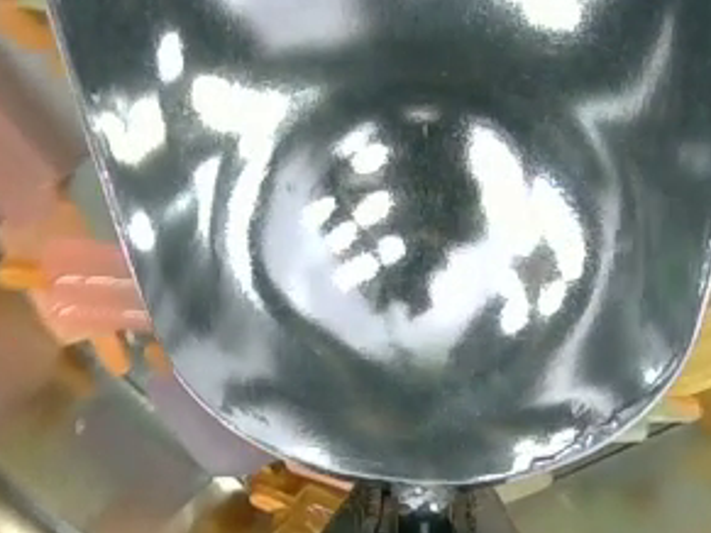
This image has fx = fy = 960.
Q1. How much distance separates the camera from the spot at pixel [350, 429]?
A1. Approx. 114 millimetres

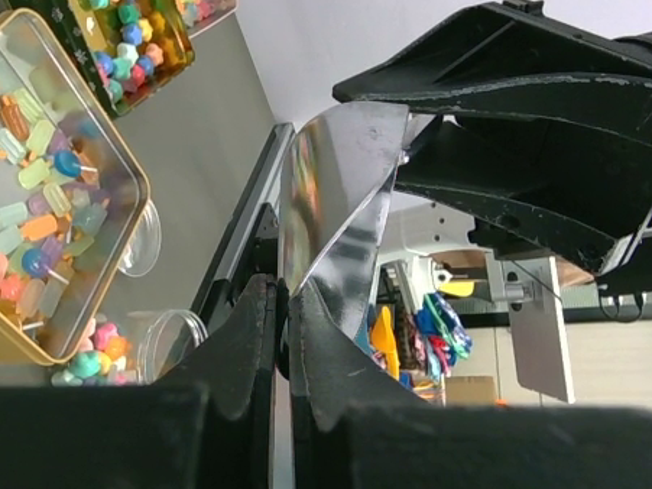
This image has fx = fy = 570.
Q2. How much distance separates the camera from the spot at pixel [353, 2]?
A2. Approx. 828 millimetres

